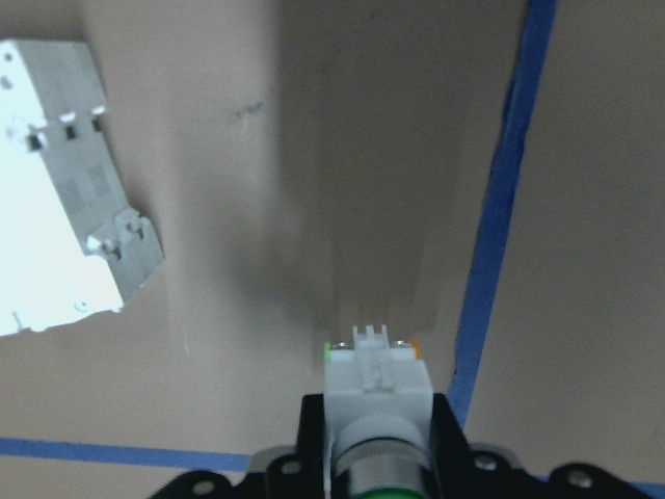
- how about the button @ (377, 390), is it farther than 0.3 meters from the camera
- No.
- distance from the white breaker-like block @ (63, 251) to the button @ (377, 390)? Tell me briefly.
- Just about 0.10 meters.
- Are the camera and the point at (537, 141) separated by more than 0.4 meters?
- No.
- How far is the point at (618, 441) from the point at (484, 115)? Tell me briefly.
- About 0.15 meters, straight-line.
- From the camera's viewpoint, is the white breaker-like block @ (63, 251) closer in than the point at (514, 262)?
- Yes.
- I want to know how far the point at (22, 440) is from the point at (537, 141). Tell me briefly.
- Straight line: 0.24 meters.
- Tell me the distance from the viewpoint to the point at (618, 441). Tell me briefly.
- Depth: 0.20 meters.
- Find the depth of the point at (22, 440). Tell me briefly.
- About 0.20 meters from the camera.
